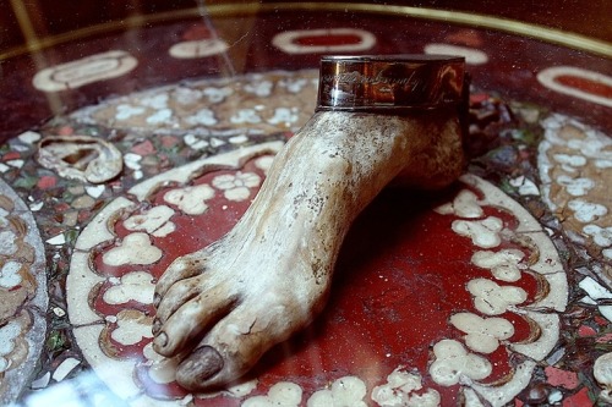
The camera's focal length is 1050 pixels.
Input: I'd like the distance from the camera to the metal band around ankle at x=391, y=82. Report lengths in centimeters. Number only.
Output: 59.6
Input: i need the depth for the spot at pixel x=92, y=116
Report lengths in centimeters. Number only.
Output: 77.7
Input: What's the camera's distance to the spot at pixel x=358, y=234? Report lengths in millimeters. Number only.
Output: 640
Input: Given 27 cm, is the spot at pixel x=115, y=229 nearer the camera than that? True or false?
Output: False
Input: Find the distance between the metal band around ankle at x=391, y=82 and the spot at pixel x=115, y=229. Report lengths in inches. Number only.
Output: 7.5
